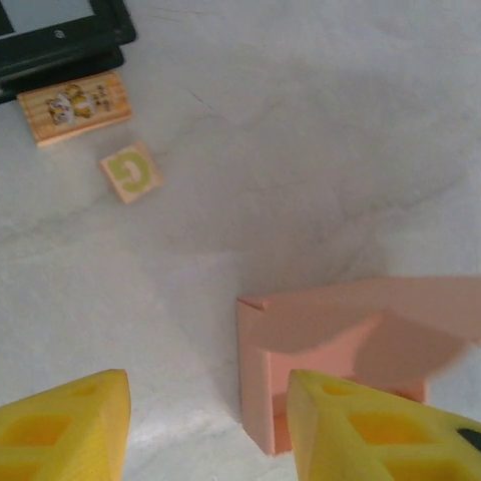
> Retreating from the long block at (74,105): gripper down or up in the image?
down
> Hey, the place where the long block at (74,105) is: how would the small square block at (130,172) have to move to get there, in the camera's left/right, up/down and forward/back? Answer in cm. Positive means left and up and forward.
(+3.0, +3.7, -1.5)
